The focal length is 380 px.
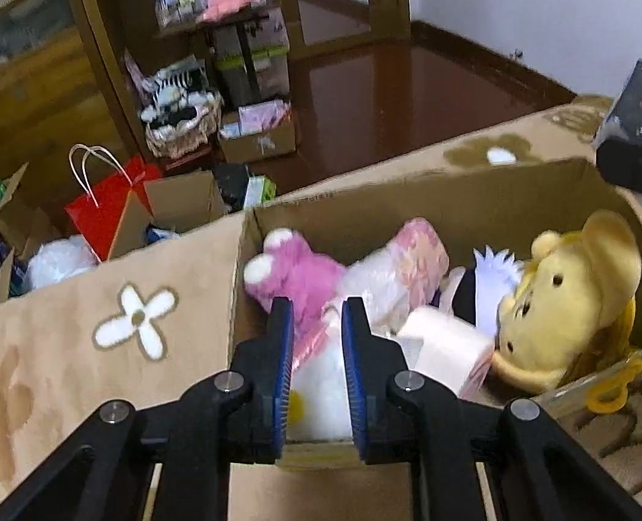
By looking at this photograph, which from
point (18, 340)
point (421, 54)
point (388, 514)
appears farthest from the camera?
point (421, 54)

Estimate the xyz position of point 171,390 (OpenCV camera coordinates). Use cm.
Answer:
(-11.6, 10.6, 27.0)

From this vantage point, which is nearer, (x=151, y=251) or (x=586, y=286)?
(x=586, y=286)

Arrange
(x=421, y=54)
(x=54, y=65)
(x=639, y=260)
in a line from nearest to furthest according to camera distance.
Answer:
(x=639, y=260), (x=54, y=65), (x=421, y=54)

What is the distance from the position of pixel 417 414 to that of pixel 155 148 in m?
1.177

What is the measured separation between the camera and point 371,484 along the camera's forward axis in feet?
0.696

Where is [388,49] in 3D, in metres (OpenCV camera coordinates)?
(0.368, -1.115, 1.765)

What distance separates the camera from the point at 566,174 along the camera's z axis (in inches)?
8.58

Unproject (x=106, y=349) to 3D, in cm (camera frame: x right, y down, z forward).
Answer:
(-19.3, 8.7, 29.7)

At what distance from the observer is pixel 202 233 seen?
378 millimetres

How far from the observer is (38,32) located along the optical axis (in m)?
0.771

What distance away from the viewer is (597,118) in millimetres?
398

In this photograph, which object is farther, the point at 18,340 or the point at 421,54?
the point at 421,54

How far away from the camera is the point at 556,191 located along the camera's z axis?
229 mm

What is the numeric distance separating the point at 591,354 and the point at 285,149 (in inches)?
43.85

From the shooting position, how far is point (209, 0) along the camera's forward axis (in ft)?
2.702

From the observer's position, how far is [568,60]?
1059 mm

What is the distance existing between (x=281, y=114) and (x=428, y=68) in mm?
910

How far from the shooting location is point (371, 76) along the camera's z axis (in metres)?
1.567

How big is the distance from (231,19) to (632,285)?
3.618ft

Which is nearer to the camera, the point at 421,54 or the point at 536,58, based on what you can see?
the point at 536,58

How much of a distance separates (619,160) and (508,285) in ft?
0.437

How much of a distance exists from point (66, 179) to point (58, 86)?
0.351 m
